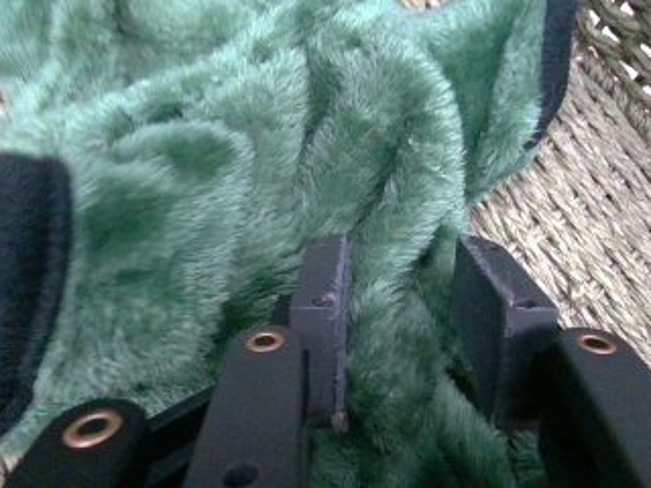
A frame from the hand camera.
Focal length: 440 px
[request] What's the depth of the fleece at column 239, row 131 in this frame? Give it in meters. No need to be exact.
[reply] about 0.13 meters
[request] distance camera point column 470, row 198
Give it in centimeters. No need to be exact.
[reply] about 15 centimeters
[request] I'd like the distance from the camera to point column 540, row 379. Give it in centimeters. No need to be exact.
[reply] about 7 centimeters
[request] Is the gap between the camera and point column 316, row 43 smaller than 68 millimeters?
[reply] no
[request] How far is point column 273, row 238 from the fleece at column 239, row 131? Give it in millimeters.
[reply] about 32 millimeters
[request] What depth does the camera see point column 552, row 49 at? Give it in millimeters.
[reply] about 131 millimeters
